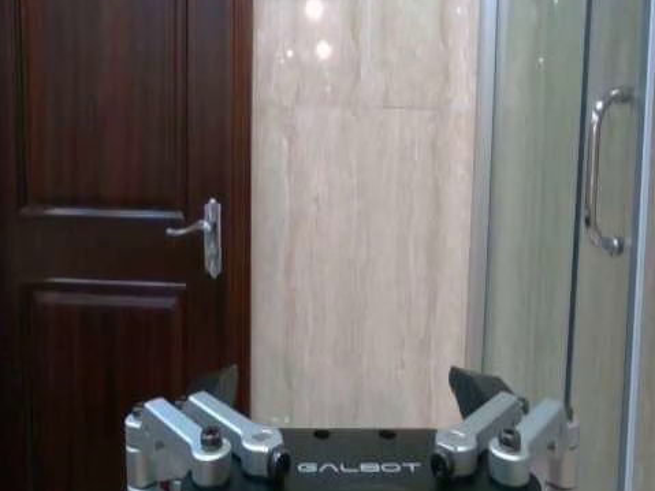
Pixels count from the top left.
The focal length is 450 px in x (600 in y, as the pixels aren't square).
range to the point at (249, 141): 961 mm
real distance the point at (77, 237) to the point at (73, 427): 369 mm
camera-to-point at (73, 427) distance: 1127 mm
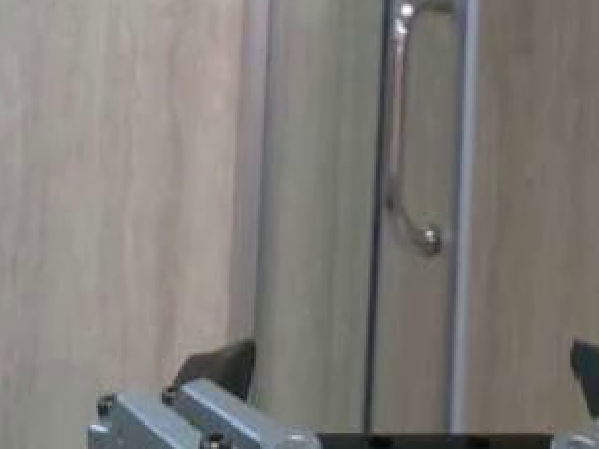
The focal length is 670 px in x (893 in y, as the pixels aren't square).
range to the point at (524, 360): 1067 mm
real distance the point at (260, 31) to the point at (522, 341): 567 mm
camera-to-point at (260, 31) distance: 867 mm
